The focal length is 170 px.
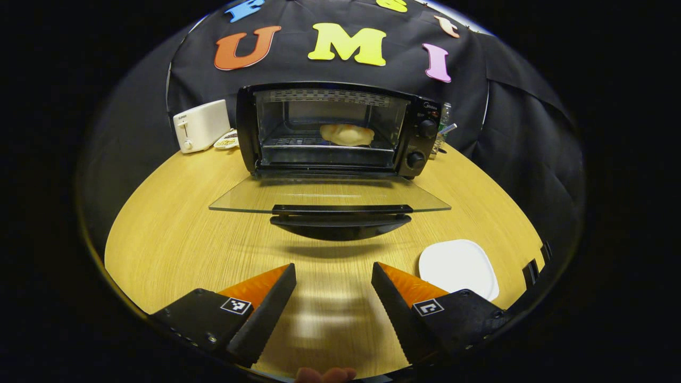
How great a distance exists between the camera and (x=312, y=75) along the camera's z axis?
0.510 metres

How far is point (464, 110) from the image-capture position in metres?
0.609

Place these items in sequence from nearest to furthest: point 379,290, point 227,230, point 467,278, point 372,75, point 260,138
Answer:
point 379,290, point 467,278, point 227,230, point 260,138, point 372,75

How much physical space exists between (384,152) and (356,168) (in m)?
0.059

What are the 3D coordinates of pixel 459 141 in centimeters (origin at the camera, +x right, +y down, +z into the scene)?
(67.1, -34.7, 72.8)

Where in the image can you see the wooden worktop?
(175, 239)

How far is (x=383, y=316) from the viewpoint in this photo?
0.402 feet

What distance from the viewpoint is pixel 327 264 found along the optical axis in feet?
0.566

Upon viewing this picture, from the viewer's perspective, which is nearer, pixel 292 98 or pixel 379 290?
pixel 379 290

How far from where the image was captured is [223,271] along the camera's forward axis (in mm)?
145

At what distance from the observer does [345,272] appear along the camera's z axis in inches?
6.53

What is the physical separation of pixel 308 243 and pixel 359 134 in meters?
0.208

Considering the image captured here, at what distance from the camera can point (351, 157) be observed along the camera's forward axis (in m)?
0.283

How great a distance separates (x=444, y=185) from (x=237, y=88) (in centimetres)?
82.2

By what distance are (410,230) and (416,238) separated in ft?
0.055

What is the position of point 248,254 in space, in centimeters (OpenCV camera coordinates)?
(-10.6, 7.8, 17.0)

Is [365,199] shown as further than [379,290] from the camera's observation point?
Yes

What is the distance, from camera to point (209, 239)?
175 mm
